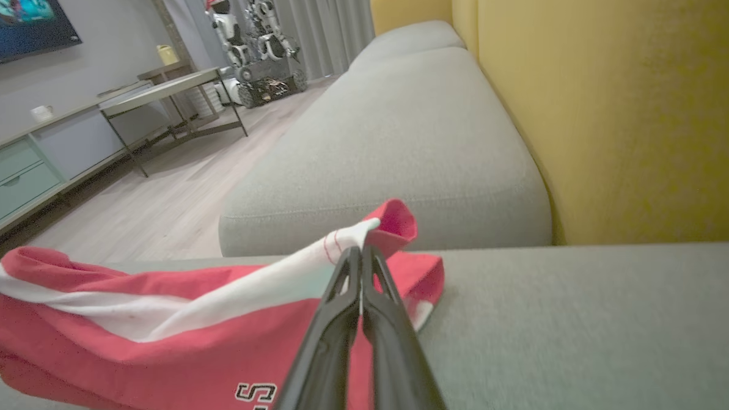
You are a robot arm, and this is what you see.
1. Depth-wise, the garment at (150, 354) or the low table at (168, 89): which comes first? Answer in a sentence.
Between the garment at (150, 354) and the low table at (168, 89), the one closer to the camera is the garment.
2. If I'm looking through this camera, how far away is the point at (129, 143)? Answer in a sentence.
The point at (129, 143) appears at a camera distance of 7.2 feet.
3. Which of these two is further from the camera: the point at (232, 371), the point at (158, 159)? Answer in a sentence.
Of the two, the point at (232, 371) and the point at (158, 159), the farther is the point at (158, 159).
